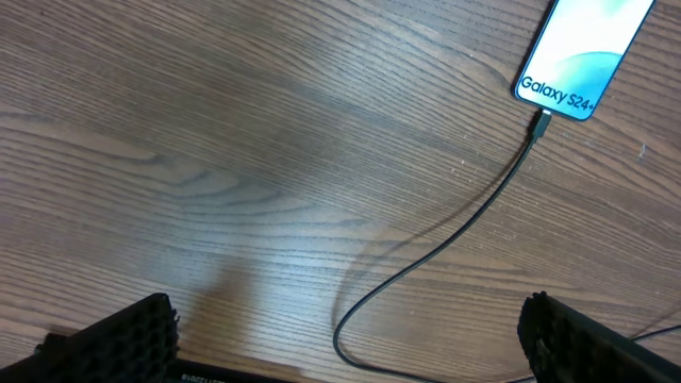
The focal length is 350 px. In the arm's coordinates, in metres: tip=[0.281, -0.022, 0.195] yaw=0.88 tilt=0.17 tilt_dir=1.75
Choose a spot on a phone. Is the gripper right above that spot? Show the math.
Phone: pixel (592, 27)
Where the gripper would land: (313, 153)
Gap right in the picture ~ 0.213 m
Gap up in the picture ~ 0.100 m
Picture right, in the arm's axes = (cos(yaw), sin(yaw)) = (cos(0.88), sin(0.88)) = (0.637, 0.771)
Picture up, in the arm's axes = (-sin(yaw), cos(yaw)) = (-0.771, 0.637)
Move = gap right * picture right + gap up * picture up = 0.213 * (0.637, 0.771) + 0.100 * (-0.771, 0.637) = (0.059, 0.228) m
New position = tip + move = (0.281, -0.022) + (0.059, 0.228) = (0.340, 0.206) m
Length of the move = sqrt(0.059**2 + 0.228**2) = 0.236 m
Lined up (within 0.02 m)? 0.236 >= 0.02, so no
